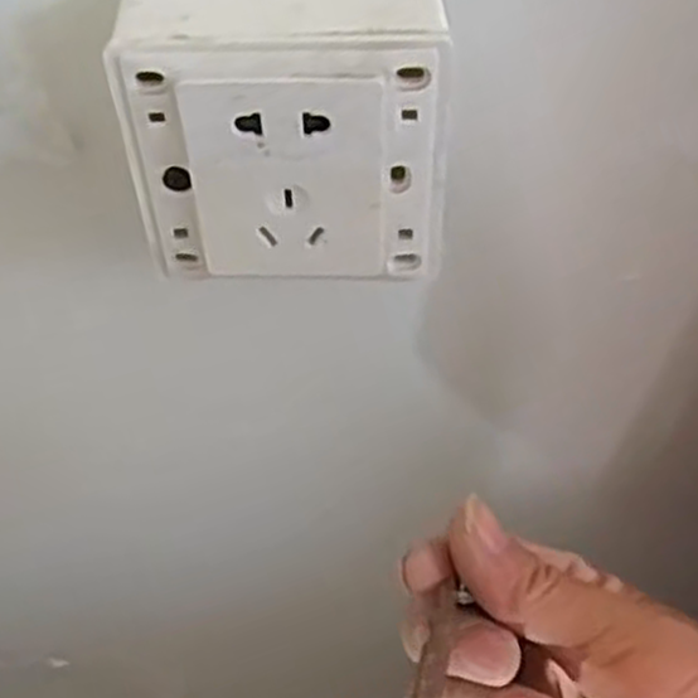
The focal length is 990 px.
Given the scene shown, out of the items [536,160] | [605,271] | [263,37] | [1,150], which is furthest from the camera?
[605,271]

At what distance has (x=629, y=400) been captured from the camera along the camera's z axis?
43.6 cm

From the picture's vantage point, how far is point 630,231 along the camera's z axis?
1.175ft

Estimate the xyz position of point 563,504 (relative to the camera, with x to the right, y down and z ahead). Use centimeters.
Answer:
(10.6, 7.7, 49.2)

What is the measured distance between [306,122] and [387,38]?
0.03 m

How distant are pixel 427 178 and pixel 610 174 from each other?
9.7 cm

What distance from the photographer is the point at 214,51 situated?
23.8cm

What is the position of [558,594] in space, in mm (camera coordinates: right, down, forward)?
(54, 63, 255)

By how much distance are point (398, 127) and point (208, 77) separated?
0.167ft

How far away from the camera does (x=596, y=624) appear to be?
25.1 centimetres

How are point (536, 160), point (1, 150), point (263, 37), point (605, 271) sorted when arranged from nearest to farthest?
point (263, 37), point (1, 150), point (536, 160), point (605, 271)

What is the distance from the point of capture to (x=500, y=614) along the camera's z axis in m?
0.25

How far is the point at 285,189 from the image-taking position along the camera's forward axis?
0.27 m

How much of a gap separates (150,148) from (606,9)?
0.15 metres

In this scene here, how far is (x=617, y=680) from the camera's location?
24.6 centimetres

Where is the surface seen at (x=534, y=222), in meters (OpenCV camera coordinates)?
(0.066, -0.045, 0.352)

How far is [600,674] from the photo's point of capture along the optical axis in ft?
0.82

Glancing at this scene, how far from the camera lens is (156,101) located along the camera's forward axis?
25.0cm

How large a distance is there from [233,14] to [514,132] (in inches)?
4.68

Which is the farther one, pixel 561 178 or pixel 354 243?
pixel 561 178

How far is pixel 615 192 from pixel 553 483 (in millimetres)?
179

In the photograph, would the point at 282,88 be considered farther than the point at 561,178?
No

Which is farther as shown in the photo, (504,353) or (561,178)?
(504,353)
